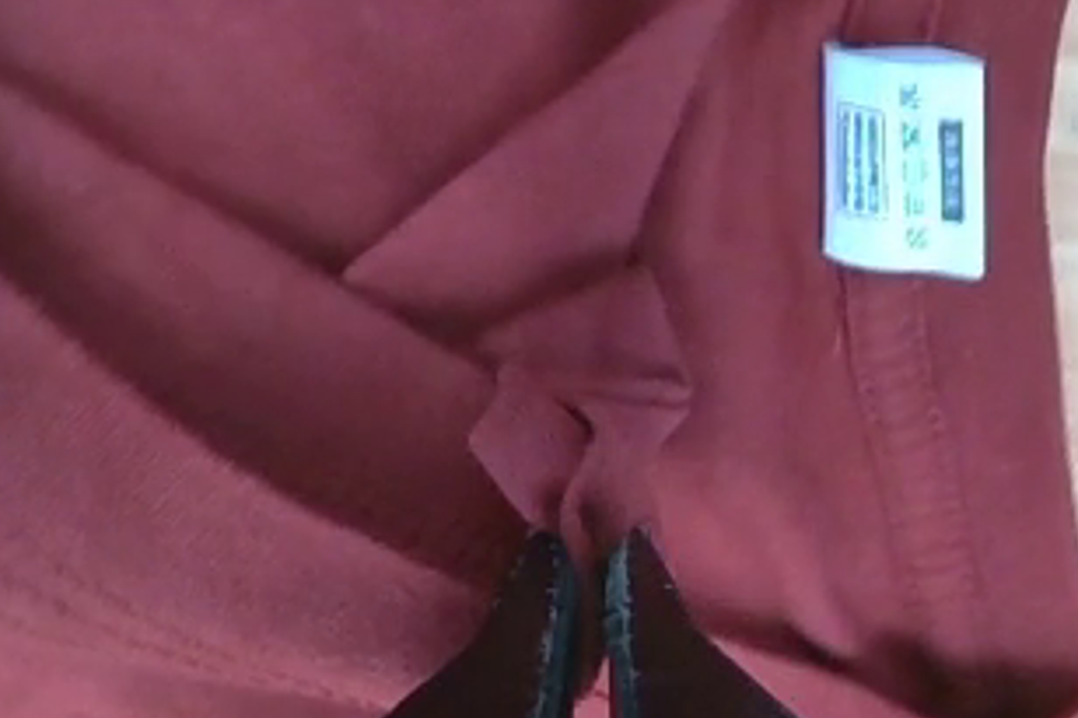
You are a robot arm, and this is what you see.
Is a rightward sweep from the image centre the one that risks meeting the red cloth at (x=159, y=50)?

no

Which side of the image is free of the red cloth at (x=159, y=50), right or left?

right

